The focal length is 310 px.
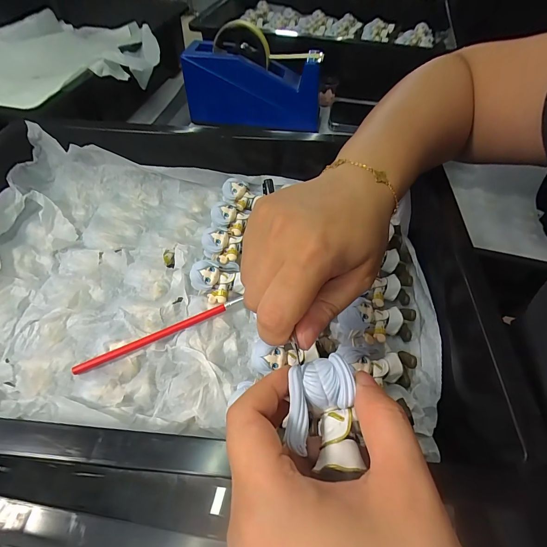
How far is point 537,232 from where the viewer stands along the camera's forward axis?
62.8cm

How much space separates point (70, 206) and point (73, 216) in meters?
0.014

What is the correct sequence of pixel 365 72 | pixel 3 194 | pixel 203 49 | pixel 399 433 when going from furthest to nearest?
pixel 365 72
pixel 203 49
pixel 3 194
pixel 399 433

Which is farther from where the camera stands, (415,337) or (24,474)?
(415,337)

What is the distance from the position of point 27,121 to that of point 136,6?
40.5 centimetres

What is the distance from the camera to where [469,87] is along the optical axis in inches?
9.89

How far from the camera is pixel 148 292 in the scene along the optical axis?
0.284 meters

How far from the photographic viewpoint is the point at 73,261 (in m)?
0.294

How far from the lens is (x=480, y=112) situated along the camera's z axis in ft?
0.815

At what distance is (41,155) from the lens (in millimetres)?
342

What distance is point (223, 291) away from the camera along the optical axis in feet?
0.880

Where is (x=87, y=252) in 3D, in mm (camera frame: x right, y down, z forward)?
(-177, -20, 296)

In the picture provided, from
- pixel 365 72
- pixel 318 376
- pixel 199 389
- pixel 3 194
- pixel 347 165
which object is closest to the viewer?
pixel 318 376

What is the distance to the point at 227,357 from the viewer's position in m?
0.254

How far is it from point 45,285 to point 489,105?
40.0 centimetres

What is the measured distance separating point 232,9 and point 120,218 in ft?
1.725

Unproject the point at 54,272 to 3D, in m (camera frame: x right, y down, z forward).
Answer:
(-0.211, -0.001, 0.300)

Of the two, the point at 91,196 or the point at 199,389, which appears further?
the point at 91,196

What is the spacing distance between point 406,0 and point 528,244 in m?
0.530

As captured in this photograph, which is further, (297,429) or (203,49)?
(203,49)

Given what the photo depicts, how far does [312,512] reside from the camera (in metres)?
0.094

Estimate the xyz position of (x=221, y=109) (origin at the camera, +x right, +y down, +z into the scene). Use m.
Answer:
(-0.078, -0.247, 0.468)

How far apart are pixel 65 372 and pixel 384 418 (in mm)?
237
